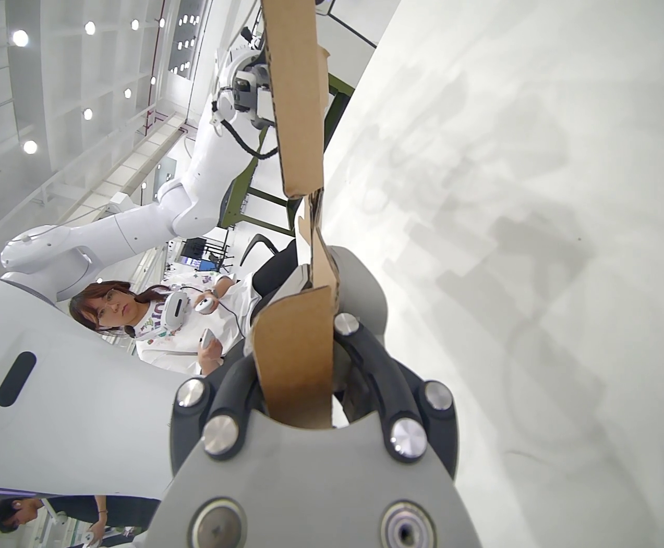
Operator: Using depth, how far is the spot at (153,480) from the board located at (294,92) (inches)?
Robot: Straight line: 22.5 inches.
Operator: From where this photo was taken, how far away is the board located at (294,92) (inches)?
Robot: About 2.9 inches.
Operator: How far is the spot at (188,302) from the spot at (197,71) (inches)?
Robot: Around 224.7 inches, point to point.
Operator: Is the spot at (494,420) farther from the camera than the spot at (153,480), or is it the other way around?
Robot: That's the spot at (153,480).
